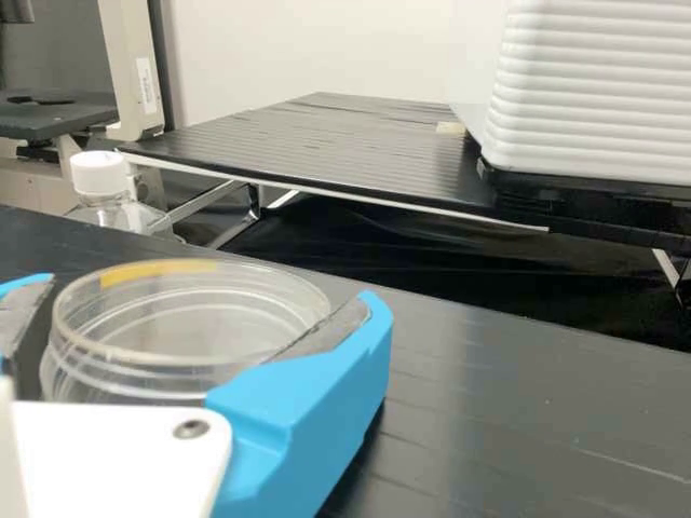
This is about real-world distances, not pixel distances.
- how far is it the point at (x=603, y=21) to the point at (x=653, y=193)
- Straight-line distance, the point at (x=603, y=21) to the point at (x=653, y=193): 11.0 centimeters.
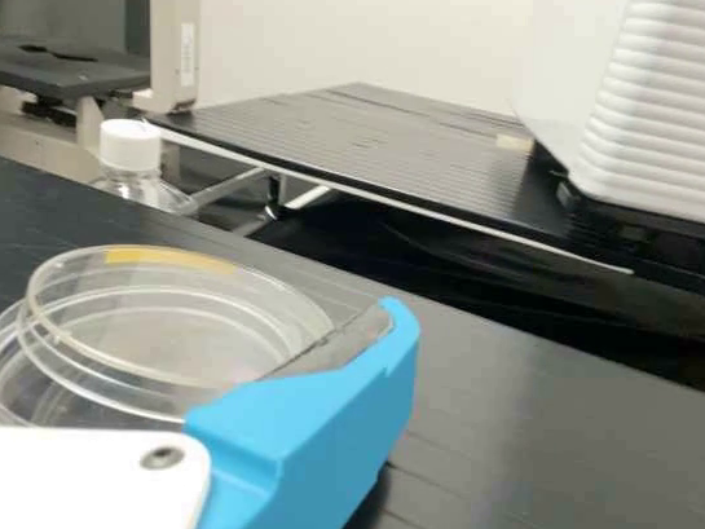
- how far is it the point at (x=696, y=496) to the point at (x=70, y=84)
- Straight-line distance, the point at (x=696, y=496) to the point at (x=70, y=84): 46.3 centimeters.
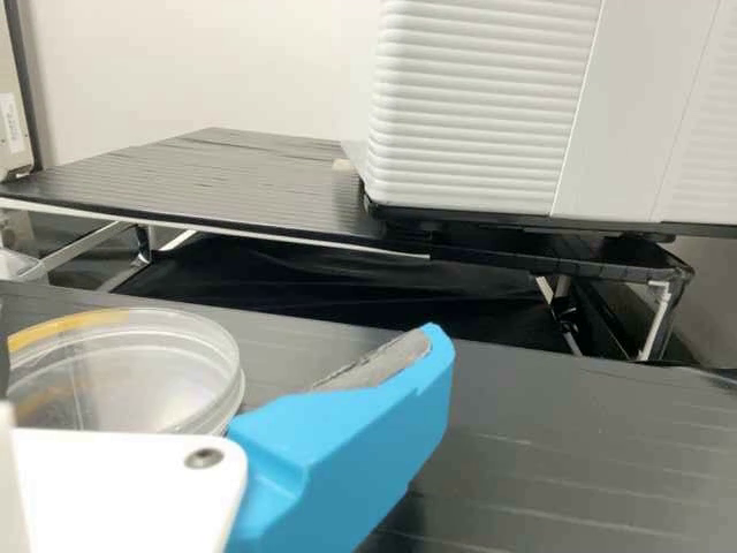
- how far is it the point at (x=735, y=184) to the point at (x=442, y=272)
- Straight-line distance, the point at (x=735, y=184) to the point at (x=442, y=272): 44.1 centimeters.
